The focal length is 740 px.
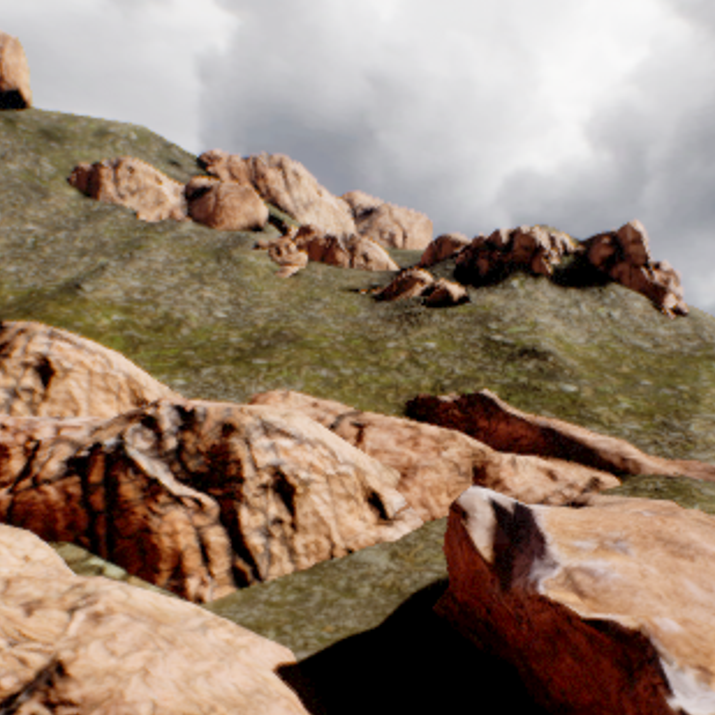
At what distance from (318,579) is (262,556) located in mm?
2369

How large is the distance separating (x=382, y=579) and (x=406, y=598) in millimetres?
1786

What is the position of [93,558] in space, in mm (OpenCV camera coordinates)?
(-9779, 7697, 28114)

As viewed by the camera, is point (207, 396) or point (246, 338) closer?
point (207, 396)

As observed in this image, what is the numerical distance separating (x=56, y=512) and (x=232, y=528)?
21.9ft

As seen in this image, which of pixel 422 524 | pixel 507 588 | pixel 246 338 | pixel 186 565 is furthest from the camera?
pixel 246 338

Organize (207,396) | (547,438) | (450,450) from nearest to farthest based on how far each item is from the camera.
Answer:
(450,450)
(547,438)
(207,396)

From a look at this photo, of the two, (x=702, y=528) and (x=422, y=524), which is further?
(x=422, y=524)

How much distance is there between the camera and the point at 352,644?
24.1 metres

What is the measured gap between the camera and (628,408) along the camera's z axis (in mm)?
48542

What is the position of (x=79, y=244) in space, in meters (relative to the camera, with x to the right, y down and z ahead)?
(-28.45, -10.83, 85.28)

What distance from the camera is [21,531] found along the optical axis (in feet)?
91.9

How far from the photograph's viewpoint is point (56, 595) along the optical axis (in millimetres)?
22298

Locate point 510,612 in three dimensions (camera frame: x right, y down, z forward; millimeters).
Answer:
(3952, 6568, 17968)

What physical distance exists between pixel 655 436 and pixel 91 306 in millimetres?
48401

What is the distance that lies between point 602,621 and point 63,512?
2262 centimetres

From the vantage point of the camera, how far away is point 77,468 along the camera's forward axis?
99.6 ft

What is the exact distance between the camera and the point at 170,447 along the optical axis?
31.7m

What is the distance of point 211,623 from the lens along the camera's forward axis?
23.0m

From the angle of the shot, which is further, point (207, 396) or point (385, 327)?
point (385, 327)

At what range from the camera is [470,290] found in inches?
3073

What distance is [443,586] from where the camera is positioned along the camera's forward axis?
90.9ft

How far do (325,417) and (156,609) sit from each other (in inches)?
772
